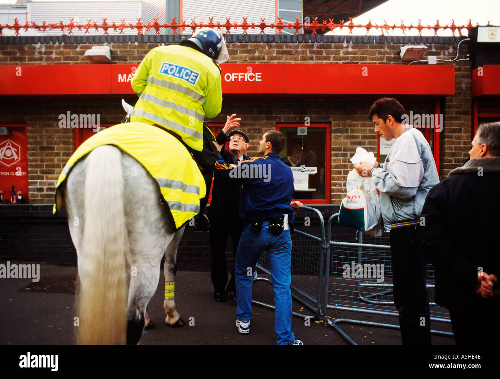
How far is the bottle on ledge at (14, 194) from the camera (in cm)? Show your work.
Edge pixels: (12, 185), (13, 204)
Physical span ≈ 35.1 cm
Apparent span = √((13 − 12)² + (204 − 185)²) = 19 px
Focal length ≈ 340 px
Distance from the camera = focal length × physical span ÷ apparent span = 340 × 35.1 ÷ 19 = 628.1 cm
